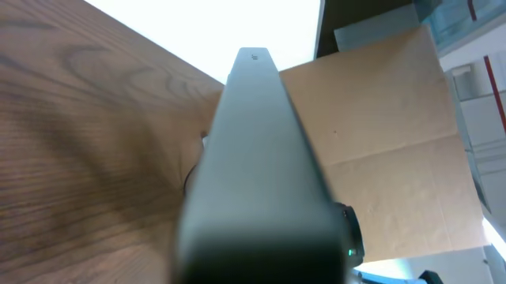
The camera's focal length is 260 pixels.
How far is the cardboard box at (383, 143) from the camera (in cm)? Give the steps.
Actual size: about 80.0 cm
Opposite edges: (354, 49), (419, 255)
Size in the image = sqrt((419 - 354)^2 + (255 - 49)^2) = 216 px
Distance from the camera = focal length * actual size / size in the image = 260 * 80.0 / 216 = 96.3 cm
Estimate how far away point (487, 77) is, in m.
2.72
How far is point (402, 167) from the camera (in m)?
0.94
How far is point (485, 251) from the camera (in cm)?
305.9
